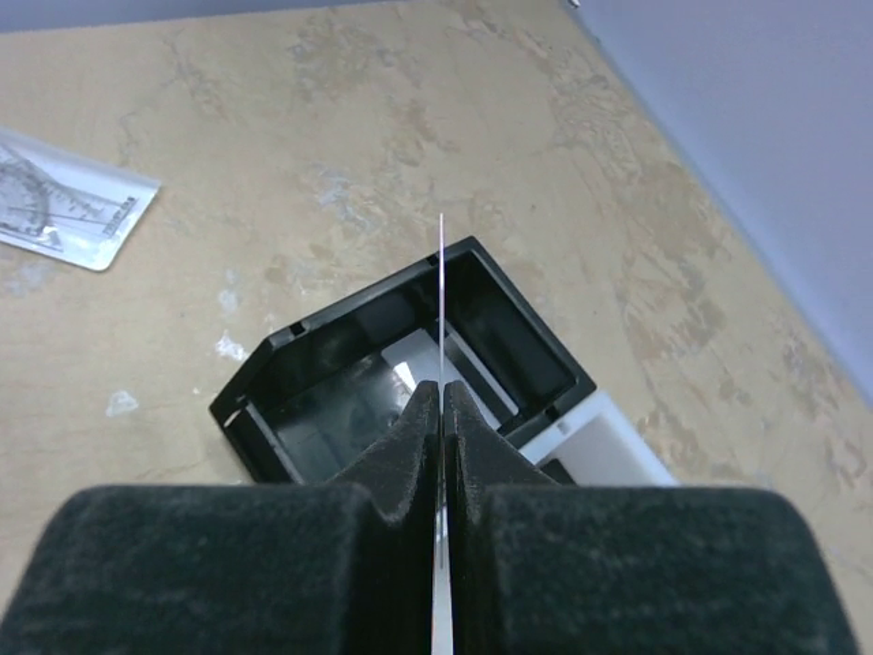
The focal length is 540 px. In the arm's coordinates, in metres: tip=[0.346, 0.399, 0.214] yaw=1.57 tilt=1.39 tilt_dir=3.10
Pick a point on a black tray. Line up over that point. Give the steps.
Black tray: at (341, 321)
Going straight down, the gripper lands at: (371, 514)
Gap right in the image ≈ -0.029 m
Gap up in the image ≈ 0.088 m
Image right, in the arm's axes = (cos(yaw), sin(yaw)) = (cos(1.57), sin(1.57)) = (0.001, 1.000)
Image up, in the arm's axes = (-sin(yaw), cos(yaw)) = (-1.000, 0.001)
Move = gap right × image right + gap up × image up = -0.029 × (0.001, 1.000) + 0.088 × (-1.000, 0.001) = (-0.088, -0.029) m
Goal = tip + move = (0.346, 0.399) + (-0.088, -0.029) = (0.258, 0.370) m
Length of the move = √((-0.088)² + (-0.029)²) = 0.093 m
Already lined up (within 0.02 m)? 0.093 ≥ 0.02, so no
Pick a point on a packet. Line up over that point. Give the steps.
Packet: at (62, 206)
Going straight down, the gripper lands at: (371, 514)
Gap right in the image ≈ -0.223 m
Gap up in the image ≈ 0.190 m
Image right, in the arm's axes = (cos(yaw), sin(yaw)) = (cos(1.57), sin(1.57)) = (0.001, 1.000)
Image up, in the arm's axes = (-sin(yaw), cos(yaw)) = (-1.000, 0.001)
Move = gap right × image right + gap up × image up = -0.223 × (0.001, 1.000) + 0.190 × (-1.000, 0.001) = (-0.190, -0.223) m
Goal = tip + move = (0.346, 0.399) + (-0.190, -0.223) = (0.156, 0.176) m
Length of the move = √((-0.190)² + (-0.223)²) = 0.293 m
Already lined up (within 0.02 m)? 0.293 ≥ 0.02, so no
